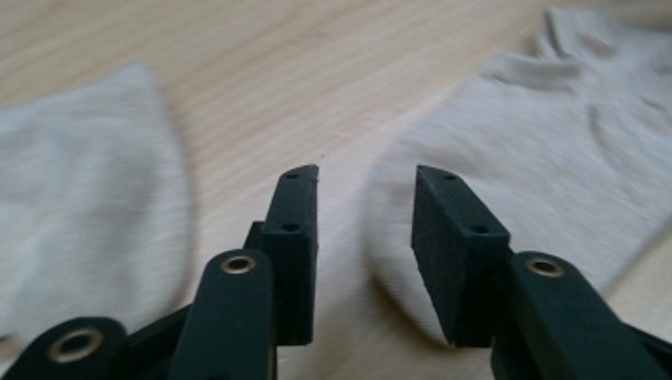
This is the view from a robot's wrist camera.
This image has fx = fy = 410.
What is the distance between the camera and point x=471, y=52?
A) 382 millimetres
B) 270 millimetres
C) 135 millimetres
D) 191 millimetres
D

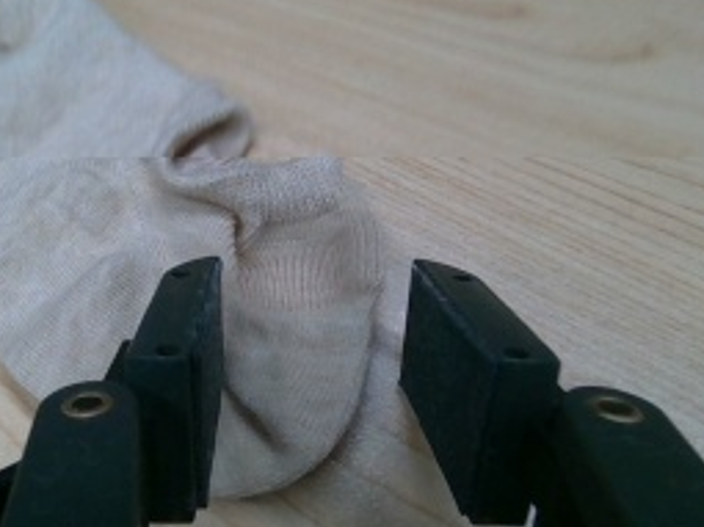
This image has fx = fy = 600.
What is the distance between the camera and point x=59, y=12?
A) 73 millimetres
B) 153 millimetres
B

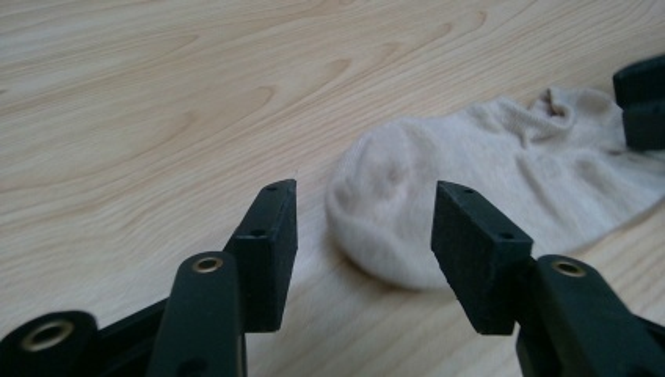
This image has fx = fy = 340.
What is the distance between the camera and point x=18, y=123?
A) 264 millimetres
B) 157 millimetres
B

